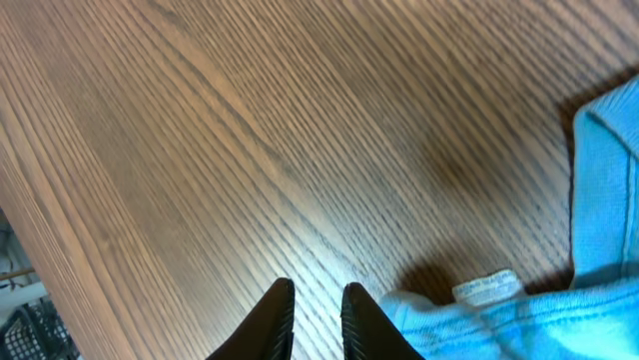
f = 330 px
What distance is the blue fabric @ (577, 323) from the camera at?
approximately 0.123 m

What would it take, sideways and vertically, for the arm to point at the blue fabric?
right: 0.099 m; down: 0.031 m

